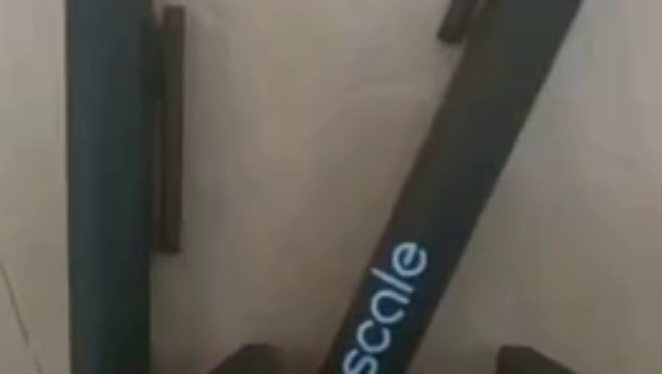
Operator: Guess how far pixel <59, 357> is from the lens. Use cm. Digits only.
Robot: 9.6
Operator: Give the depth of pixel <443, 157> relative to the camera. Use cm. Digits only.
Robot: 9.1
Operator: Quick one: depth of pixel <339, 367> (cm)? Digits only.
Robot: 9.2
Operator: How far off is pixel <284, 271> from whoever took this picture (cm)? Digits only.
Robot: 9.6
